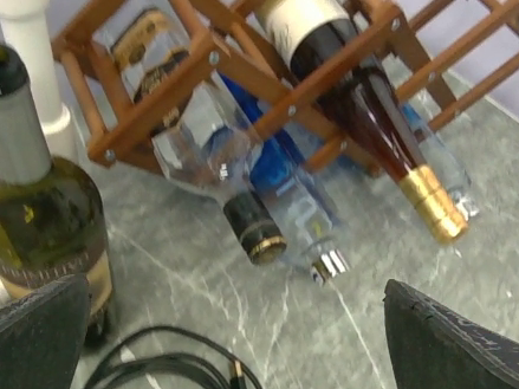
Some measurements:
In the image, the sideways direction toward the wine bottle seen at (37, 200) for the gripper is left.
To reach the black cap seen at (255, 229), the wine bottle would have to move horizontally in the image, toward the right.
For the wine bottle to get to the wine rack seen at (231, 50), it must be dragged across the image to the right.
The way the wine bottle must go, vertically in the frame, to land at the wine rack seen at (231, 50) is up.
